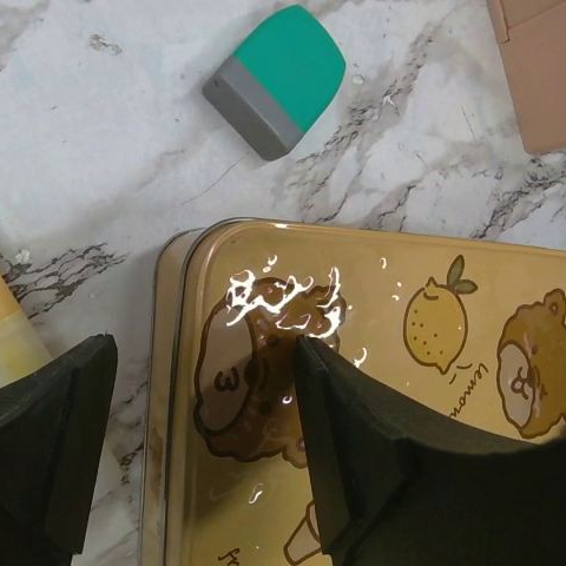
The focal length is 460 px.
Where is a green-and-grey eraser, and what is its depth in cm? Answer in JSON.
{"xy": [280, 81], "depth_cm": 18.2}
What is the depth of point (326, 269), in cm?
14.9
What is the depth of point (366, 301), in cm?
15.5
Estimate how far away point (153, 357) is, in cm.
18.4
